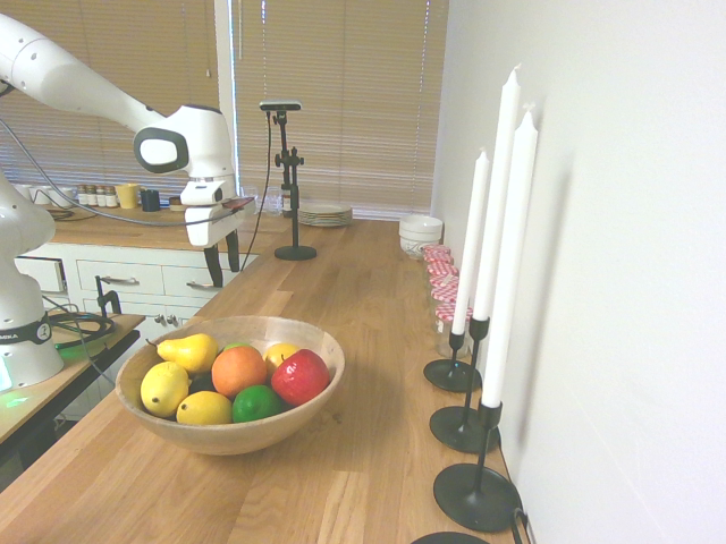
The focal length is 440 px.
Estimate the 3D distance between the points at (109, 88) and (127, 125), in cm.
7.3
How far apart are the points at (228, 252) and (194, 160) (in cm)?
22.0
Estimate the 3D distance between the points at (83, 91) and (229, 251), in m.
0.398
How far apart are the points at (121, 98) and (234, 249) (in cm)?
37.2
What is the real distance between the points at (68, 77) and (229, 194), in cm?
34.1
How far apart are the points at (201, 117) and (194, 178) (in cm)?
11.3
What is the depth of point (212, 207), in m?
0.816
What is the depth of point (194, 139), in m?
0.808
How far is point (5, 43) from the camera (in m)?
0.750
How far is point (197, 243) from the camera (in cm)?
81.4
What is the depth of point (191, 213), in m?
0.805
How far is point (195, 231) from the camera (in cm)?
80.8
